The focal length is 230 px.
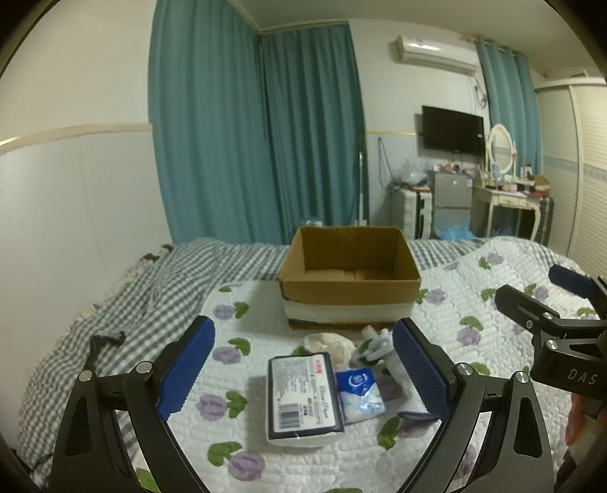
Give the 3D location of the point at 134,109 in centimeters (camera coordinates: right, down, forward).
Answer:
(-55.2, -48.3, 52.0)

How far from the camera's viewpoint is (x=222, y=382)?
284 millimetres

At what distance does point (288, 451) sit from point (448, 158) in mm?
2392

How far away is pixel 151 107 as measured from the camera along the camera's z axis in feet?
1.971

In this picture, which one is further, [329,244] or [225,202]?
[225,202]

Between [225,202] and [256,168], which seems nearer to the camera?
[225,202]

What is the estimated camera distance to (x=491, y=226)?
1611mm

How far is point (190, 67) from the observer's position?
31.16 inches

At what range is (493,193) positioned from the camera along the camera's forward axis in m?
1.436

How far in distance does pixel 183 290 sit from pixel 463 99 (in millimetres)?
2614

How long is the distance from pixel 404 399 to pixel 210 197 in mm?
1194

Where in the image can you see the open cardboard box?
(349, 280)

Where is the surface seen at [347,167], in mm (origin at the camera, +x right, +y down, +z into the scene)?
(450, -829, 2079)

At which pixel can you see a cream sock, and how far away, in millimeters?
[326,343], 329 millimeters

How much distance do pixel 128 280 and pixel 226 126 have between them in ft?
3.684

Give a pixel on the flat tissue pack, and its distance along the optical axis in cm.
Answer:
(301,396), 22.2 cm

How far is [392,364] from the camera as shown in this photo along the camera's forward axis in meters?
0.267

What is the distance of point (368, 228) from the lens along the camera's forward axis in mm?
463

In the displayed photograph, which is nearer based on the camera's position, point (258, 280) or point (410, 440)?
point (410, 440)

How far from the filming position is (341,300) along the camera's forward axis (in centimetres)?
33.6
